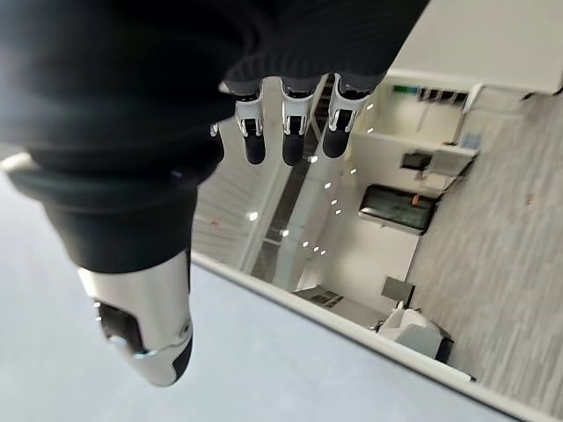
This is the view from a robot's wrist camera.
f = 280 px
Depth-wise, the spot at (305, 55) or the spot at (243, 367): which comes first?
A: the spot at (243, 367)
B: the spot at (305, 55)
B
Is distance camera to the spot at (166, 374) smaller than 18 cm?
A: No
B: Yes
B
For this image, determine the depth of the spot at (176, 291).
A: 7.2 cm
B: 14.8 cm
A
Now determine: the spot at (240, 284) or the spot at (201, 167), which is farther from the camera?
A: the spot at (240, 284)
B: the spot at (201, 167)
A
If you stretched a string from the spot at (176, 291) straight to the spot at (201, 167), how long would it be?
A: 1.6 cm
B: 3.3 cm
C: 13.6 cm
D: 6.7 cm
B
